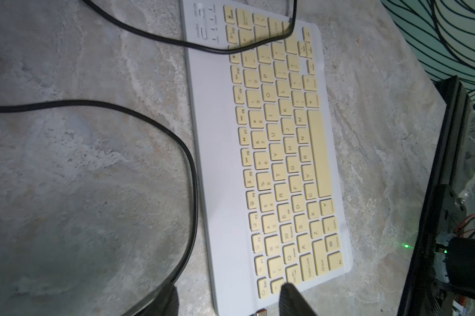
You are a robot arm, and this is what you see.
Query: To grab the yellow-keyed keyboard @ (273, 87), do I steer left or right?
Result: right
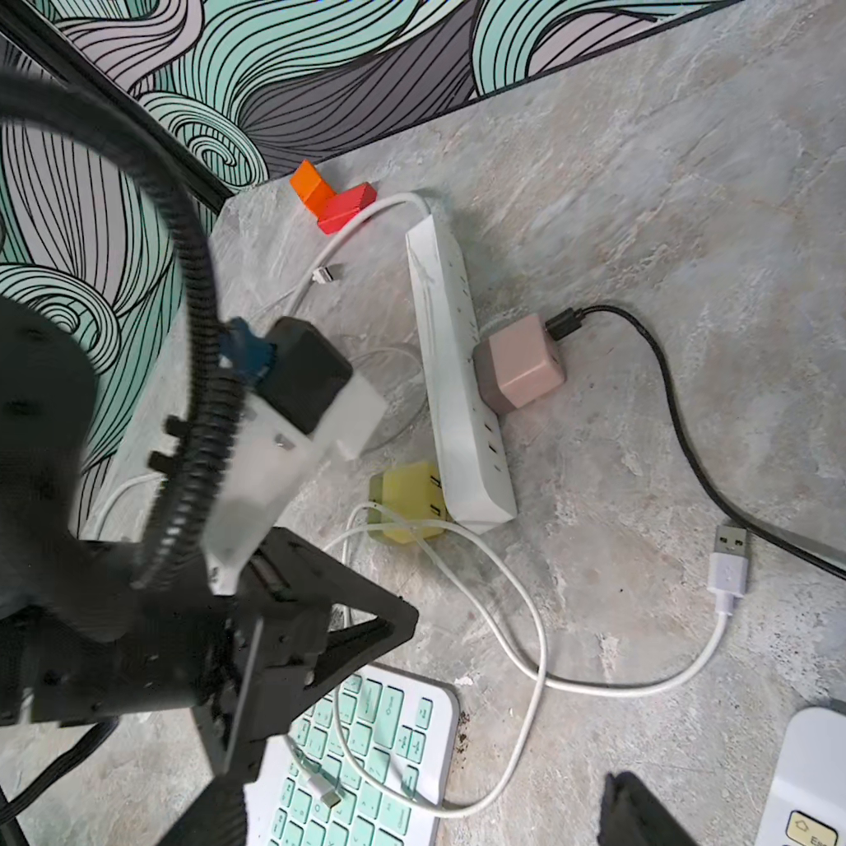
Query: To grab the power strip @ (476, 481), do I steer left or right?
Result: right
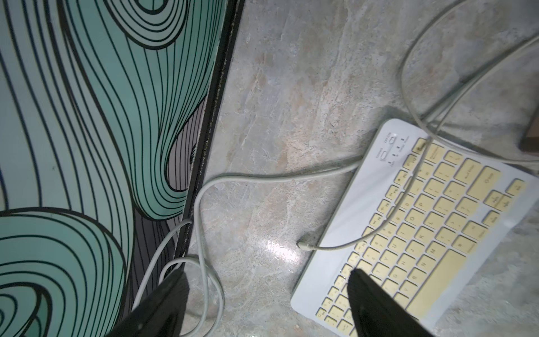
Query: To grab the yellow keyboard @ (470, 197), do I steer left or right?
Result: right
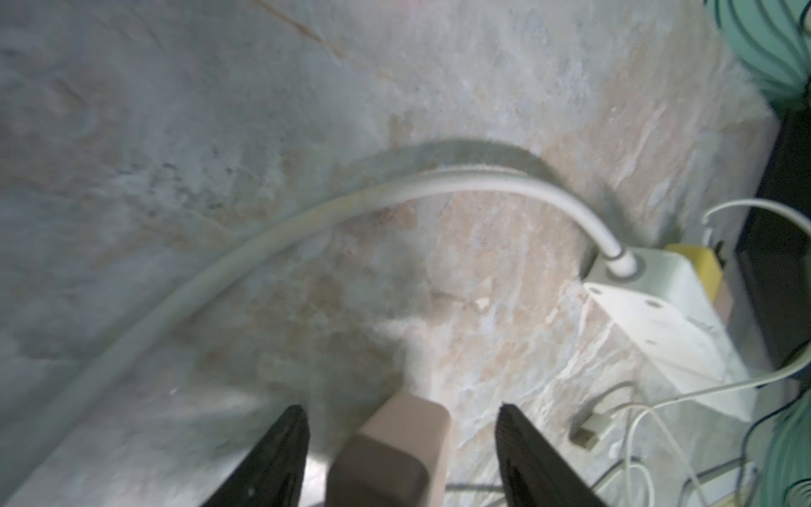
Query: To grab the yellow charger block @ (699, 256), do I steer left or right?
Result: right
